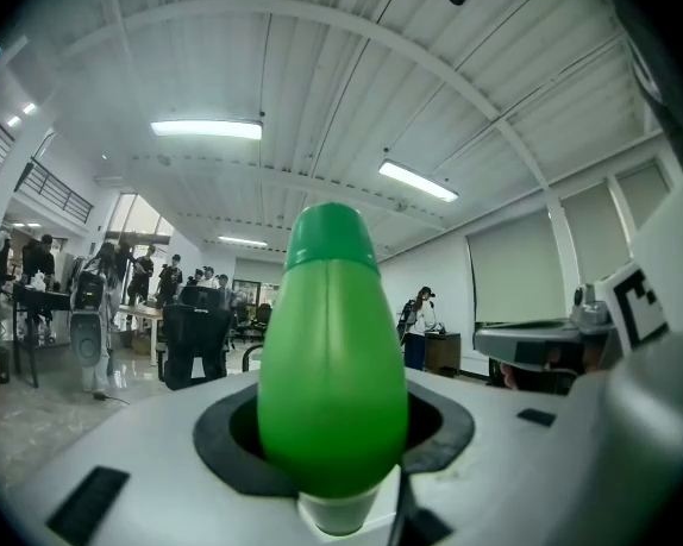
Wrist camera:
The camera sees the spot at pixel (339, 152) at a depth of 1934 mm.
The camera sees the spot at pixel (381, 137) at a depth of 1677 mm.
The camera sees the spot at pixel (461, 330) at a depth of 3091 mm.
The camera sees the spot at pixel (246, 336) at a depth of 4522 mm.
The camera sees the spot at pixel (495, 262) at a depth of 2664 mm.
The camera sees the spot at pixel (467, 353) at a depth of 2882 mm.
